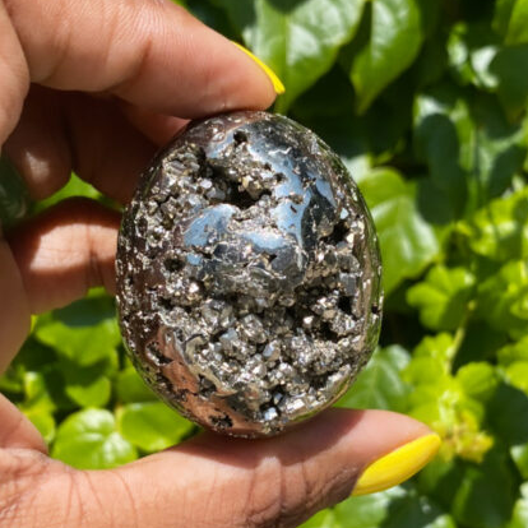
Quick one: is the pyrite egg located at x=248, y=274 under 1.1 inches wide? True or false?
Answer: false
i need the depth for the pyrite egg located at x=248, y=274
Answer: It's 8.1 inches away.
